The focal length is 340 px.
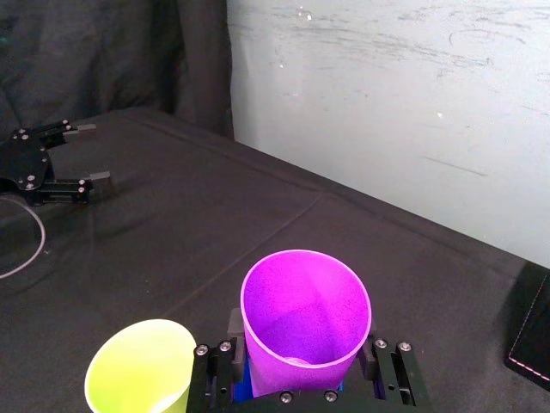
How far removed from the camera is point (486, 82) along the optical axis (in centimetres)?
54.8

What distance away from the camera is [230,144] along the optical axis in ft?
2.081

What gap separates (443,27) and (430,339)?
513 millimetres

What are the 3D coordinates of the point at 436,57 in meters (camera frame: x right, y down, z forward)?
(0.275, -0.270, 0.586)

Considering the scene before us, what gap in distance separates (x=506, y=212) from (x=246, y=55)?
28.30 inches

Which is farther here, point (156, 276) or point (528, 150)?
point (528, 150)

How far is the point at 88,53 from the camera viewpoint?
2.310 feet

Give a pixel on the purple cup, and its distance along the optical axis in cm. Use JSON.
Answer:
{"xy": [305, 313], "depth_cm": 18.5}

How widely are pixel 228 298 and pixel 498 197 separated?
539 millimetres

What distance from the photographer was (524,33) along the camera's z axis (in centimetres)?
49.1

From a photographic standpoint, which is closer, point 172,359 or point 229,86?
point 172,359

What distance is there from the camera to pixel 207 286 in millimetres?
356

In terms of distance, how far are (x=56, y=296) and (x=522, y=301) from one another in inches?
18.53

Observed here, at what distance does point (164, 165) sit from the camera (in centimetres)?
57.2

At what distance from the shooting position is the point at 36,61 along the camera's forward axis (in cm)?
66.7

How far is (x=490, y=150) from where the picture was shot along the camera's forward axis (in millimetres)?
588

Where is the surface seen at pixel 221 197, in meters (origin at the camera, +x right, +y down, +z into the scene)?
(-0.083, -0.021, 0.491)

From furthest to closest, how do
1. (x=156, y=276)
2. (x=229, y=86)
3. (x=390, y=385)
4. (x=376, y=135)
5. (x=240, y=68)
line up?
(x=240, y=68) > (x=229, y=86) > (x=376, y=135) > (x=156, y=276) > (x=390, y=385)
